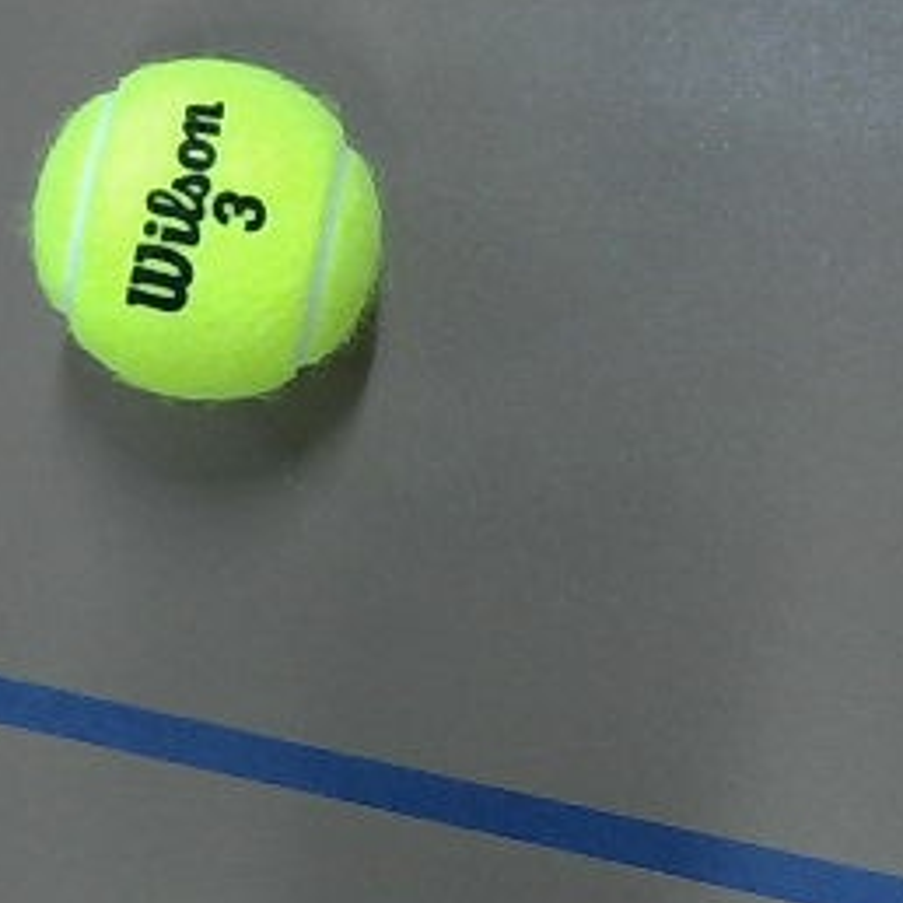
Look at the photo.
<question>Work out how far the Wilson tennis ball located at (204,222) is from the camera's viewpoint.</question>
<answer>approx. 30.1 centimeters</answer>
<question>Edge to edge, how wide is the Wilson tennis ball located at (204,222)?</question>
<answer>approx. 6.7 centimeters</answer>
